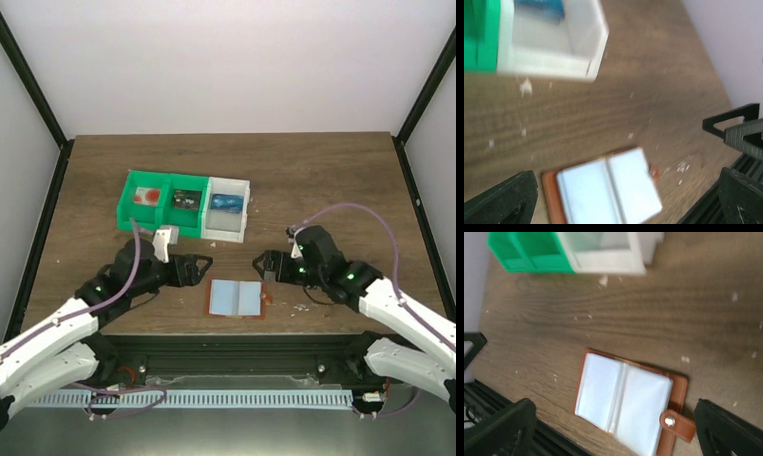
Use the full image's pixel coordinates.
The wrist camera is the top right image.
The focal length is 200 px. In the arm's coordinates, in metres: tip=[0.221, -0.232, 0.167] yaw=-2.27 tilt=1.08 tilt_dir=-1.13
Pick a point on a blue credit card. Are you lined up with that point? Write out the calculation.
Blue credit card: at (541, 0)
Going straight down, the gripper lands at: (534, 200)
Error right in the image ~ -0.053 m, ignoring height (the point only appears right of the landing spot because of the viewpoint)
Error up in the image ~ 0.266 m
Image right, in the arm's axes = (cos(yaw), sin(yaw)) = (cos(-2.27), sin(-2.27)) = (-0.644, -0.765)
Image up, in the arm's axes = (-sin(yaw), cos(yaw)) = (0.765, -0.644)
Move = error right * image right + error up * image up = -0.053 * (-0.644, -0.765) + 0.266 * (0.765, -0.644) = (0.238, -0.131) m
New position = tip + move = (0.221, -0.232) + (0.238, -0.131) = (0.459, -0.363) m
Length of the move = sqrt(0.238**2 + (-0.131)**2) = 0.272 m
Lined up (within 0.02 m)? 0.272 >= 0.02, so no
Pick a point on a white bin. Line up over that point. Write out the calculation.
White bin: at (584, 33)
Going straight down, the gripper lands at: (534, 200)
Error right in the image ~ 0.010 m
Error up in the image ~ 0.218 m
Image right, in the arm's axes = (cos(yaw), sin(yaw)) = (cos(-2.27), sin(-2.27)) = (-0.644, -0.765)
Image up, in the arm's axes = (-sin(yaw), cos(yaw)) = (0.765, -0.644)
Move = error right * image right + error up * image up = 0.010 * (-0.644, -0.765) + 0.218 * (0.765, -0.644) = (0.160, -0.148) m
New position = tip + move = (0.221, -0.232) + (0.160, -0.148) = (0.381, -0.380) m
Length of the move = sqrt(0.160**2 + (-0.148)**2) = 0.218 m
Lined up before moving (within 0.02 m)? 0.218 >= 0.02, so no
